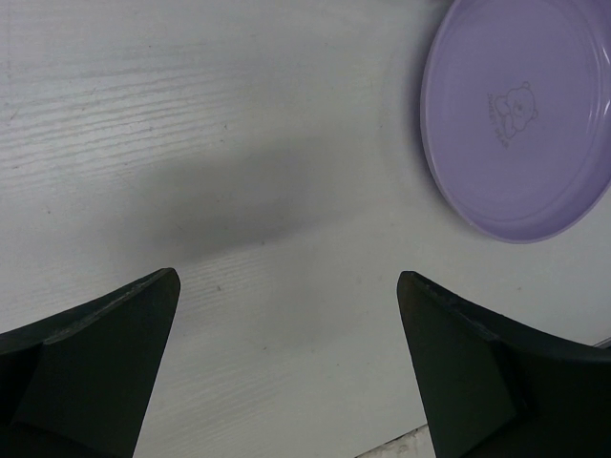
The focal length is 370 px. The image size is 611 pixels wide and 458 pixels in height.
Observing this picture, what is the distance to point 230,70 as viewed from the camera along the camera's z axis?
208mm

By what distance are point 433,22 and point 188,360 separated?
270mm

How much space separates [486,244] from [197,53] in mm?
248

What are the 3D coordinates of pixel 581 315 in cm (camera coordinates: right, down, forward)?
(26.8, 7.7, 35.2)

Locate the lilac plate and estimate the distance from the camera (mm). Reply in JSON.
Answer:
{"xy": [520, 114], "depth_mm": 279}

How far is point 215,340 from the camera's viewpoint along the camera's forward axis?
0.237 metres

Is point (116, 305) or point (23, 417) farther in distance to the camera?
point (116, 305)

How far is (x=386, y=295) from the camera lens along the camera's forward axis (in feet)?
0.895

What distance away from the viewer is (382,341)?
0.281 m

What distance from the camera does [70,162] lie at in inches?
7.53

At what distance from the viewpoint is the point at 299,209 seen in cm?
23.8

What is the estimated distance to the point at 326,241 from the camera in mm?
249

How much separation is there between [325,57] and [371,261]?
0.136 meters

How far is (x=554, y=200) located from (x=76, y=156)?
1.111ft

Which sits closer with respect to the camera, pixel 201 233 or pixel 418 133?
pixel 201 233

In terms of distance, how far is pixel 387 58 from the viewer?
23.7cm

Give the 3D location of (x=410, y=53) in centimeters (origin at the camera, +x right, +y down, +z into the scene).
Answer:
(7.1, -11.8, 24.1)

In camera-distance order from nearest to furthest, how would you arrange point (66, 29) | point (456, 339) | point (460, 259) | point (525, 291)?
point (456, 339)
point (66, 29)
point (460, 259)
point (525, 291)
